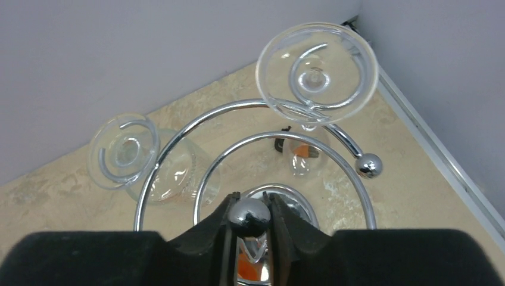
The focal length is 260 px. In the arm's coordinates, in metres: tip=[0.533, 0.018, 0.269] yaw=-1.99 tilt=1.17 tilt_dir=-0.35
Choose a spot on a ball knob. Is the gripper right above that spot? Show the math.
Ball knob: at (249, 211)
Spot straight below the gripper: (279, 221)
Gap right in the image ≈ 0.006 m (measured in the arm's xy plane; from this camera angle, the point appears left of the landing spot)
Gap up in the image ≈ -0.015 m (measured in the arm's xy plane; from this camera angle, the point appears above the landing spot)
Image right, in the arm's axes = (cos(yaw), sin(yaw)) = (cos(-1.99), sin(-1.99)) = (-0.407, -0.913)
Image up, in the arm's axes = (-sin(yaw), cos(yaw)) = (0.913, -0.407)
Move = gap right × image right + gap up × image up = 0.006 × (-0.407, -0.913) + (-0.015) × (0.913, -0.407) = (-0.016, 0.001) m
New position = tip + move = (0.533, 0.018) + (-0.016, 0.001) = (0.517, 0.019) m
Distance to move = √((-0.016)² + 0.001²) = 0.016 m
Lined up (within 0.02 m)? 0.016 < 0.02, so yes
